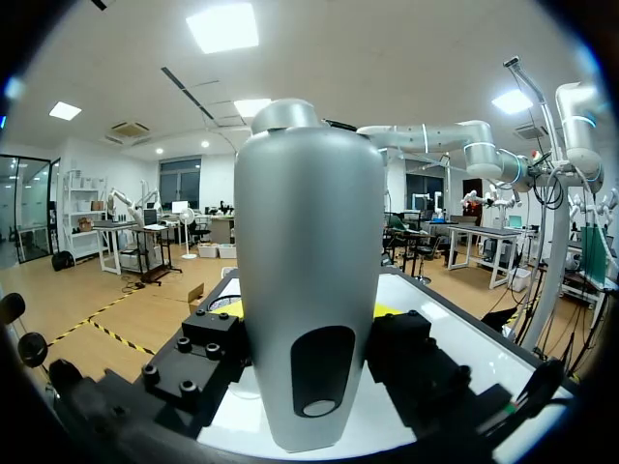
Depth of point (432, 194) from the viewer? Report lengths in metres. Point (432, 194) sits about 4.953 metres away.
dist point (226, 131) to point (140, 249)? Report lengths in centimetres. Close to 280.1 centimetres.
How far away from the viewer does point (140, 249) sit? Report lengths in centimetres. Roughly 206.1 centimetres.
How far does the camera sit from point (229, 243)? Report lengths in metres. Roughly 3.996 metres.
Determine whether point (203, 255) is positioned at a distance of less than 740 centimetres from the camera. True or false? True.
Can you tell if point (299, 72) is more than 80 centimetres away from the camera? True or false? True.
